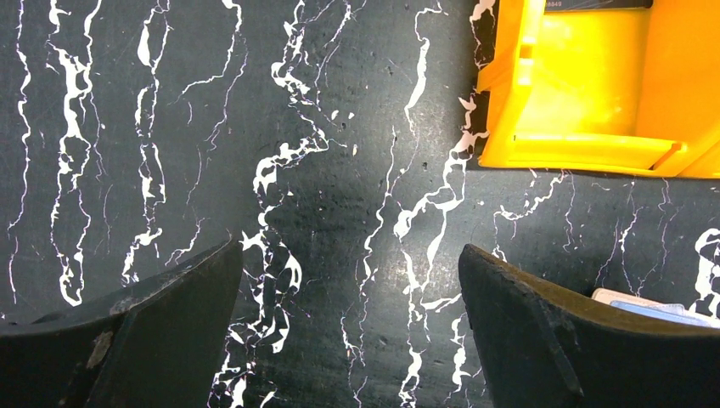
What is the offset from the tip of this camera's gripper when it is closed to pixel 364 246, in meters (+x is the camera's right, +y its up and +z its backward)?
(0.011, -0.010, -0.121)

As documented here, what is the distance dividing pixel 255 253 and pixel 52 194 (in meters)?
0.165

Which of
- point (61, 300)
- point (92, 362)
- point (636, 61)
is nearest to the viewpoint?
point (92, 362)

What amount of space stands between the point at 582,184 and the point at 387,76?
0.518ft

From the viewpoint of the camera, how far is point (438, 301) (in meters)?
0.272

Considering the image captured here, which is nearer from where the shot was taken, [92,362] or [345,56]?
[92,362]

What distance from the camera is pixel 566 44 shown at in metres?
0.246

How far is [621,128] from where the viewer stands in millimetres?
249

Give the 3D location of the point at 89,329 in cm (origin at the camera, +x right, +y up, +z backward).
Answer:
(-4.8, -2.2, -6.6)

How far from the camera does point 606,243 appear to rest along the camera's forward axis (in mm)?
261

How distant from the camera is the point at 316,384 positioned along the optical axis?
11.18 inches

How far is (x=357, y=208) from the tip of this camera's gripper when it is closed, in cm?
12.0

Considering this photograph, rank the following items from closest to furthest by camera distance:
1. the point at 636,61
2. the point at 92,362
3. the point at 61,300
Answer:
the point at 92,362 → the point at 636,61 → the point at 61,300

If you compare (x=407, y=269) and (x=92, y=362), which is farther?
(x=407, y=269)

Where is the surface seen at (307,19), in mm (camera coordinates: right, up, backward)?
(-32, 131, -255)

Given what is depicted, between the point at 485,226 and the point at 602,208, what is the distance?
0.083 metres

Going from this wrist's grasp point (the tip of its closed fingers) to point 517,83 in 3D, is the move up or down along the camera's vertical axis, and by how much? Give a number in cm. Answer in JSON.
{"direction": "up", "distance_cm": 7.9}

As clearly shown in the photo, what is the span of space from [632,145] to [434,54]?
134 mm

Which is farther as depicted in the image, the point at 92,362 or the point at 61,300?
the point at 61,300

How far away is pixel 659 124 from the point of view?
0.229 metres

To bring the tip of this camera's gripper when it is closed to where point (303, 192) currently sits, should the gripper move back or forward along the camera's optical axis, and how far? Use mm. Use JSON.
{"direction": "forward", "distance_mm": 119}

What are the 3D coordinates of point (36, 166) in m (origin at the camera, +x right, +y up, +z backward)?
(-0.243, 0.032, -0.277)

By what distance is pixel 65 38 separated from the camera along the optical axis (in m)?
0.265

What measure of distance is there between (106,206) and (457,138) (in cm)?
26.7

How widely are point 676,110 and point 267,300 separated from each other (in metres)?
0.295

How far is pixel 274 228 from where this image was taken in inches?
10.73

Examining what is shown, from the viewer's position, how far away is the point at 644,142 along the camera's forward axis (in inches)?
8.19
